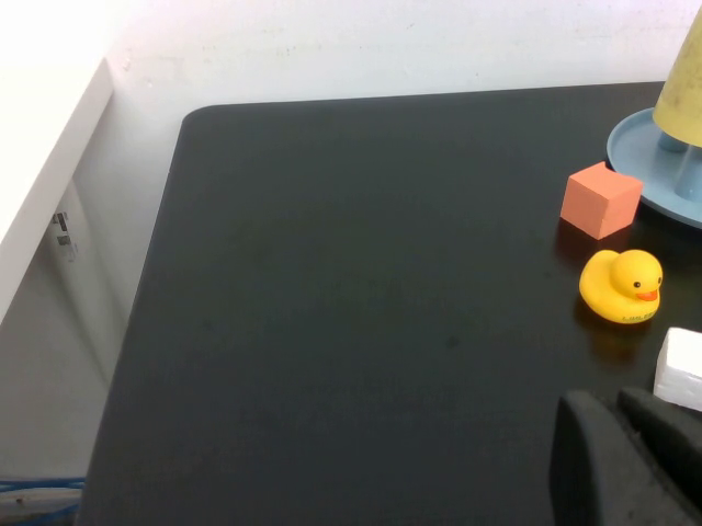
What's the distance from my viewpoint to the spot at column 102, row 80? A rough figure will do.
64cm
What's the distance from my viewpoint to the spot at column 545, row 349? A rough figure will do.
41cm
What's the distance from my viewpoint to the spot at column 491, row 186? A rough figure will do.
56cm
